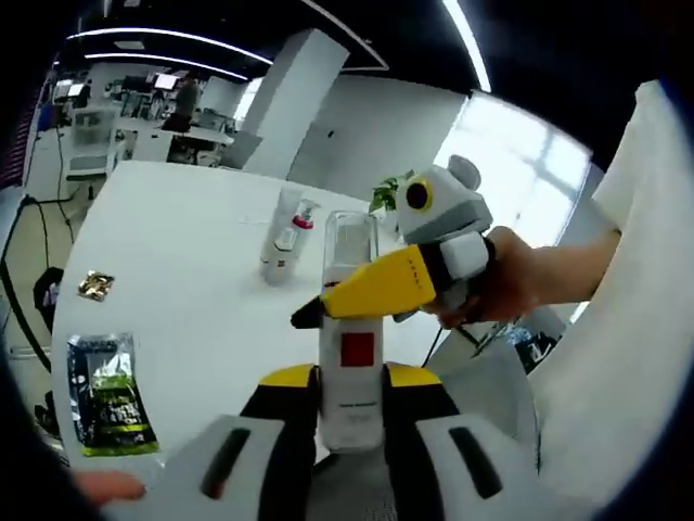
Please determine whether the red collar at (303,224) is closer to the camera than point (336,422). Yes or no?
no
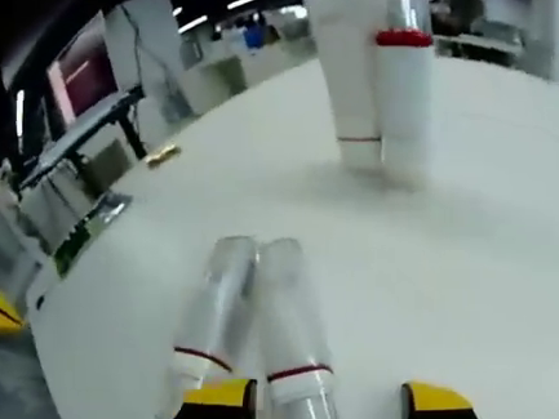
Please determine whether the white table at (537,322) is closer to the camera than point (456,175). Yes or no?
yes
